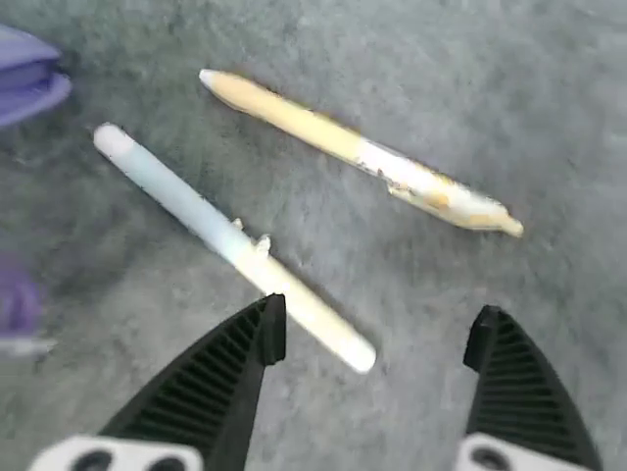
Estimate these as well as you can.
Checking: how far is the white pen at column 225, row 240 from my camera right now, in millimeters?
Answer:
approximately 185 millimeters
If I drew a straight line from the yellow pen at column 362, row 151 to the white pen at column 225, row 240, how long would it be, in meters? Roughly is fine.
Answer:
approximately 0.07 meters
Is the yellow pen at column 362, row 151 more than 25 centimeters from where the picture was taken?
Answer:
no
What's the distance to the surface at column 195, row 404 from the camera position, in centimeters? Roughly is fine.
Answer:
approximately 9 centimeters
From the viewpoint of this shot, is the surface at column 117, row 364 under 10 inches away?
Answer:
yes
